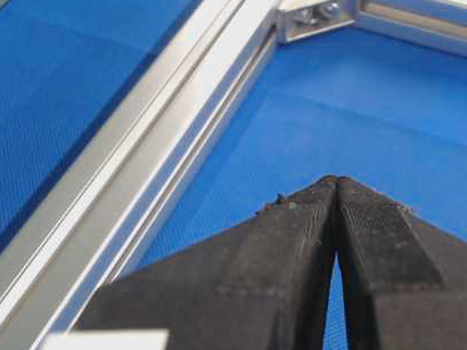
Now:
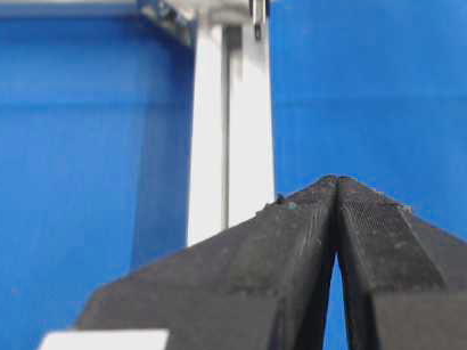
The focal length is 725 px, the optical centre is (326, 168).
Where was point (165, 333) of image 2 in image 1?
on the gripper
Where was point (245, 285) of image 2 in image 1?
on the gripper
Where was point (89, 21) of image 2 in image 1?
out of view
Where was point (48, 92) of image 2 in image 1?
out of view
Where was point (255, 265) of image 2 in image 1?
on the gripper
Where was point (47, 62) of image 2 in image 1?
out of view
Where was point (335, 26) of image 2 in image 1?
out of view
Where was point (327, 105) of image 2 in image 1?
out of view
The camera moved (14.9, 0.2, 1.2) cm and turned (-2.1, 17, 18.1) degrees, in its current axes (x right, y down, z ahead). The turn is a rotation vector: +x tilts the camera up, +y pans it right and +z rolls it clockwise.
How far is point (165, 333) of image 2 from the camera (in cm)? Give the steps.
In image 1: it moves with the camera, so can't triangulate
Depth by eye ≈ 6.8 cm
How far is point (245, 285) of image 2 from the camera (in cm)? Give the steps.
In image 1: it moves with the camera, so can't triangulate
Depth by eye ≈ 8.0 cm
